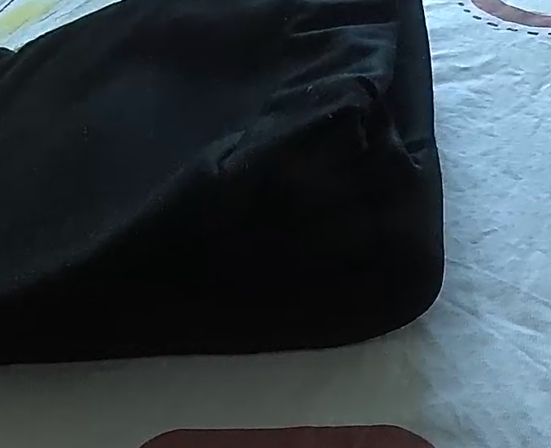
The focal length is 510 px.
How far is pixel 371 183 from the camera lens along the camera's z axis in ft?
0.38

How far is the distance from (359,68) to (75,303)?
106 mm

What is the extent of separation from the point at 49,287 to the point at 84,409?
4.5 centimetres

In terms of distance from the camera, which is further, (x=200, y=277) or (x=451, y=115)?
(x=451, y=115)

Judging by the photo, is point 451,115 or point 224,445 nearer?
point 224,445

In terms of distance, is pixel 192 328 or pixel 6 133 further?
pixel 6 133

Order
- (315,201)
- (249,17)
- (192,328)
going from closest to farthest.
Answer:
(315,201) → (192,328) → (249,17)

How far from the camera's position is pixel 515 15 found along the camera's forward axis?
0.27 meters

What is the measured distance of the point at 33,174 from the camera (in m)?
0.19

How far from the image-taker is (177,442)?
0.440 feet

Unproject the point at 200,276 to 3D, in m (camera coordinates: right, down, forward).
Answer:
(-0.020, 0.013, 0.132)

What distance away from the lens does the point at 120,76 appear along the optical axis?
207 millimetres

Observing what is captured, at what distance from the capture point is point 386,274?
12.4cm

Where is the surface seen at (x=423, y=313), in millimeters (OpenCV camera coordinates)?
(41, 24, 132)

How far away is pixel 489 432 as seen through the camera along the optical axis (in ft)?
0.36

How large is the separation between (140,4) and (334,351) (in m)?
0.20

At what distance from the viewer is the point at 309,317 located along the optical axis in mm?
134

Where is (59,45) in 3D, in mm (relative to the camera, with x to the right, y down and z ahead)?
(-121, -107, 255)

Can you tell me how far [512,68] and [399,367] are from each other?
0.17m

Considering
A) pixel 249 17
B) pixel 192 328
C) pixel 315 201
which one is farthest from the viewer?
pixel 249 17

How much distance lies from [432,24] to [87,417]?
269 millimetres

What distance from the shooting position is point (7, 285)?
146 mm

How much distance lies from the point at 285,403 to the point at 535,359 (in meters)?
0.07
